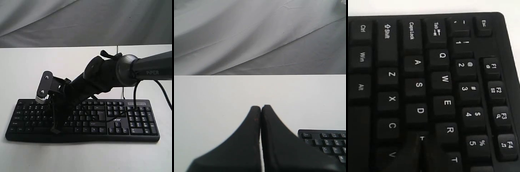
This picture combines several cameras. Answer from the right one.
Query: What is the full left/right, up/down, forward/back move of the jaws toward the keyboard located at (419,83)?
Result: Move 0.1 centimetres to the left, 2.9 centimetres up and 5.1 centimetres forward.
